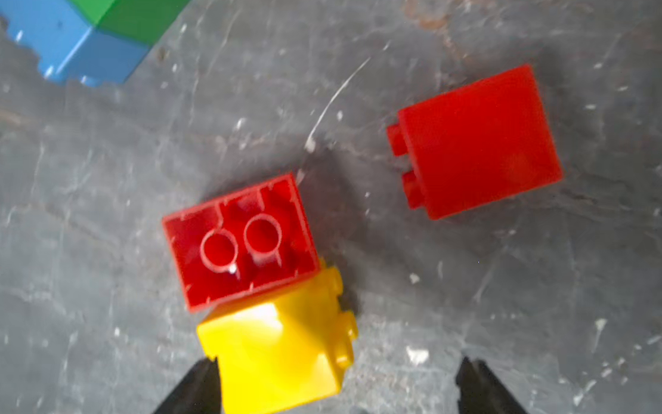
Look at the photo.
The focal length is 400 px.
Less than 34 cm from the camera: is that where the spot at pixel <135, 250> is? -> Yes
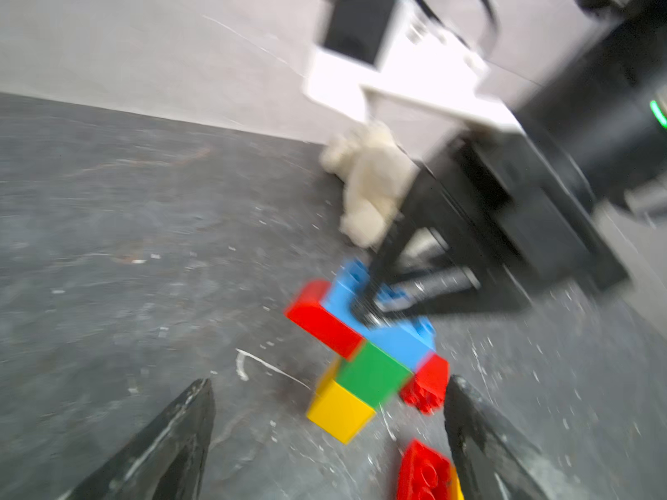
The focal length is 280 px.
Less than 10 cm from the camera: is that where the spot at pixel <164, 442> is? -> Yes
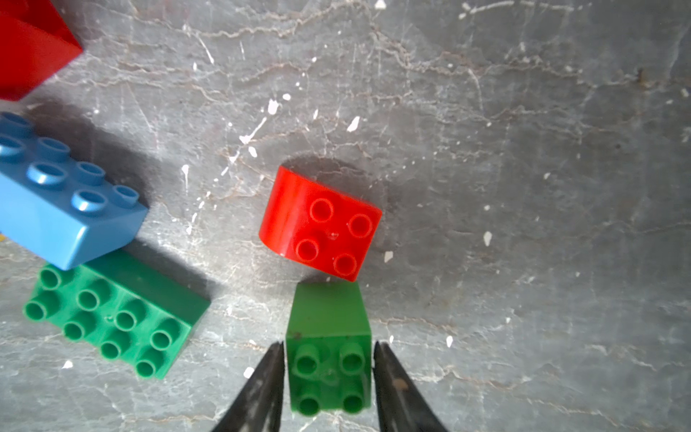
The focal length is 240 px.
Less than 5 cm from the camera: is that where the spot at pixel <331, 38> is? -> No
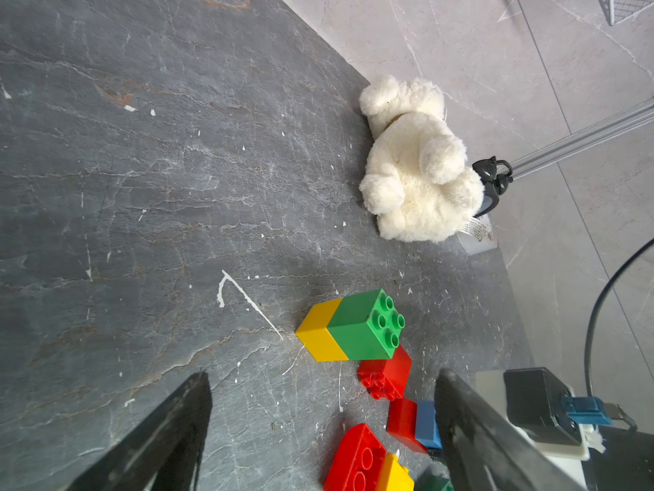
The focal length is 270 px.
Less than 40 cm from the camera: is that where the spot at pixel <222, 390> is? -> Yes
